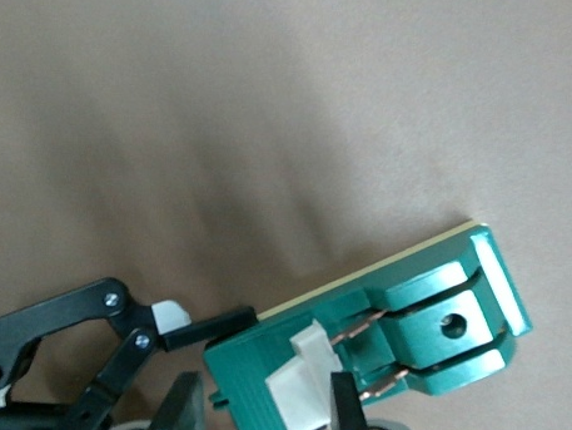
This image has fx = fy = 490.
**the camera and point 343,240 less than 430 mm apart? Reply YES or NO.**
YES.

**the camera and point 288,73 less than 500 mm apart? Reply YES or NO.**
YES.

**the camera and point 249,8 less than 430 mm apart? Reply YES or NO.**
YES.

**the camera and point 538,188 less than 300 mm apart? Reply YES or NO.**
YES.

